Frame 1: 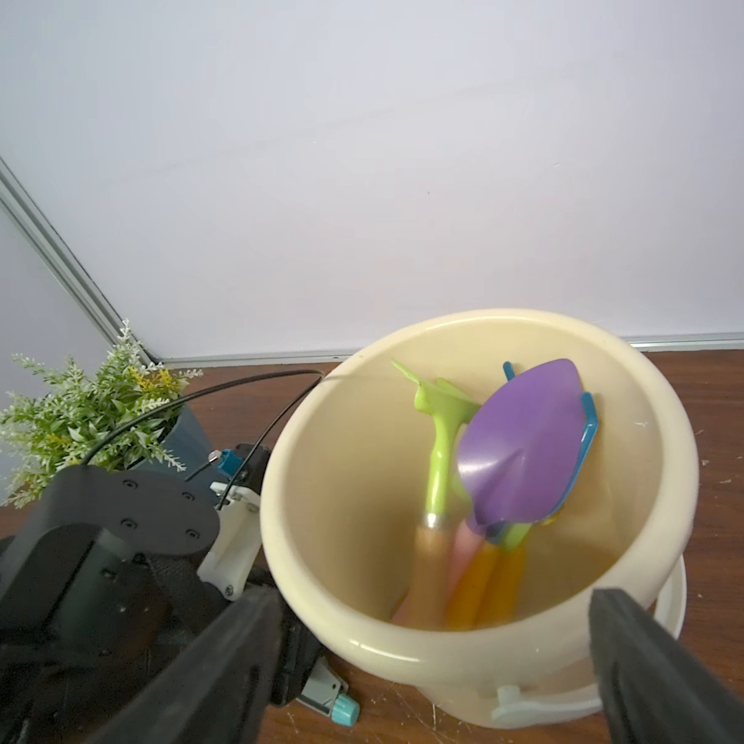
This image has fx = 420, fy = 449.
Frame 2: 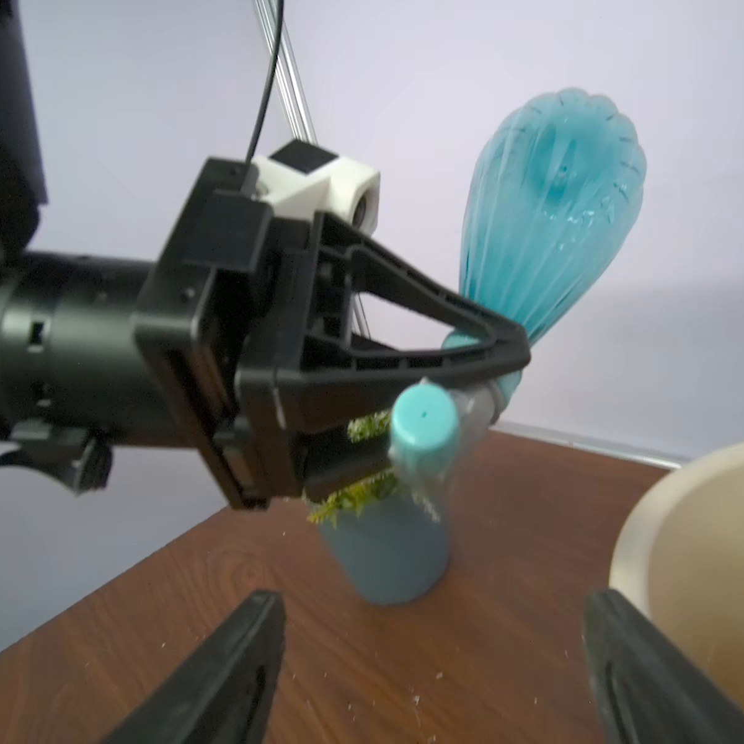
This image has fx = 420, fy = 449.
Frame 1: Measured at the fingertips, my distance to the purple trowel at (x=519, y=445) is 18.3 centimeters.
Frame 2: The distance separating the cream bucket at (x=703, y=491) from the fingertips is 17.1 centimeters.
